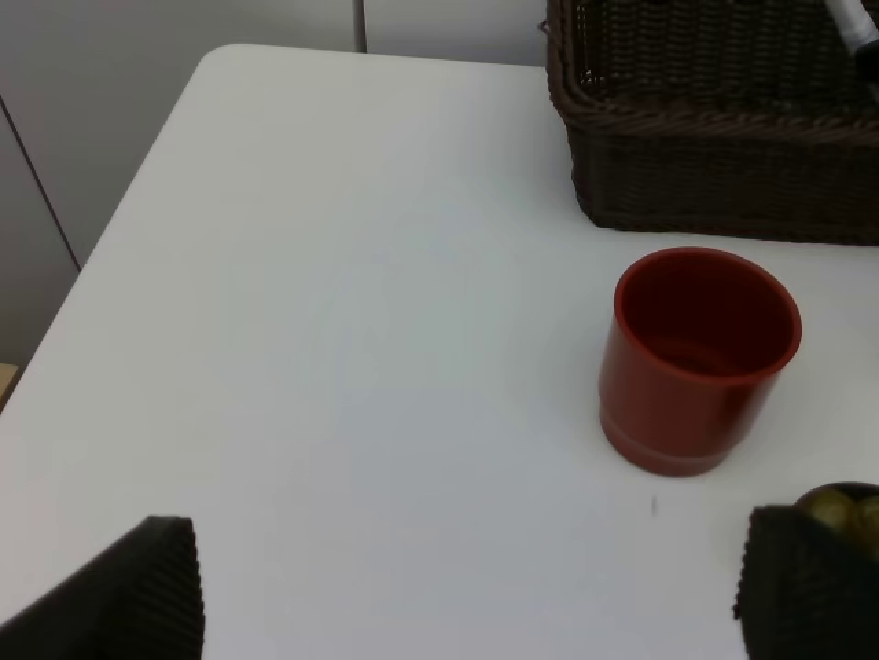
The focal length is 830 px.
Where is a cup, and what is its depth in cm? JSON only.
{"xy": [701, 356], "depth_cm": 43.4}
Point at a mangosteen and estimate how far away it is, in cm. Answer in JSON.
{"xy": [846, 510], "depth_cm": 34.4}
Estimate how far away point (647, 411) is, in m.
0.374
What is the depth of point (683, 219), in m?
0.506
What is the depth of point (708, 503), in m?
0.402
